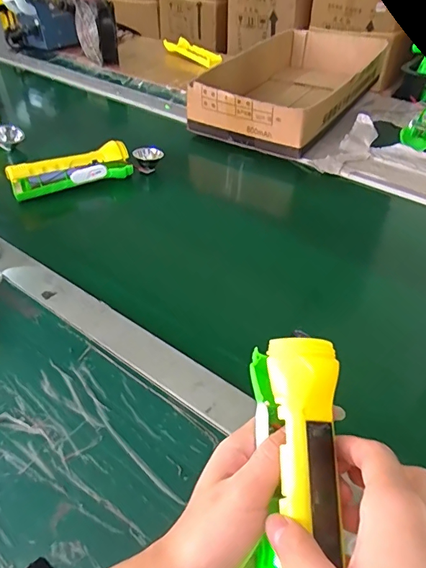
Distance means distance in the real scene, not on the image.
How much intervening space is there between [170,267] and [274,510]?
1.373 feet

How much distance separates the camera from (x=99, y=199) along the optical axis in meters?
0.67

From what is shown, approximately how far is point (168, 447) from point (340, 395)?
42.9cm

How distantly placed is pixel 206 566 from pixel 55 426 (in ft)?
0.60

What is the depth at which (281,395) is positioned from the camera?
258mm

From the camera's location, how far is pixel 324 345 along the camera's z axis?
0.27 meters

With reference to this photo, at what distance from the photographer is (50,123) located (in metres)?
1.14

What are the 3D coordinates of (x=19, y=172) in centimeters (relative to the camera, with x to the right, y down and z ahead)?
(-25.6, -14.7, 59.3)

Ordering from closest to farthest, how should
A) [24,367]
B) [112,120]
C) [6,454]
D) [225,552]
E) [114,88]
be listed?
[225,552] < [6,454] < [24,367] < [114,88] < [112,120]

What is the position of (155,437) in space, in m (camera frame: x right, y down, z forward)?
(-0.046, 0.122, 0.357)

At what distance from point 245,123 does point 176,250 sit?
0.758ft

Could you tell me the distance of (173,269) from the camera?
2.042ft

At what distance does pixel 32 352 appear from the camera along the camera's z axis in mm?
420

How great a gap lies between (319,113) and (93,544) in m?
0.63

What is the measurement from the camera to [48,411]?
0.37 metres

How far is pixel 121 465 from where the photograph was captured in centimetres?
34.1

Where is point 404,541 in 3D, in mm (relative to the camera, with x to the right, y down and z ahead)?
(74, 99, 173)

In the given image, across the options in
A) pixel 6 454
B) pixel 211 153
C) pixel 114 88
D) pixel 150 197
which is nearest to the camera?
pixel 6 454

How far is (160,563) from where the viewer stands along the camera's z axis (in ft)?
0.78

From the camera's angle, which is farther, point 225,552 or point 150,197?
point 150,197

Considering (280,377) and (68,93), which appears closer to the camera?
(280,377)

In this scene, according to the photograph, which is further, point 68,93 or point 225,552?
point 68,93

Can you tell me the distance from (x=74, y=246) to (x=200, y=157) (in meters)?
0.27
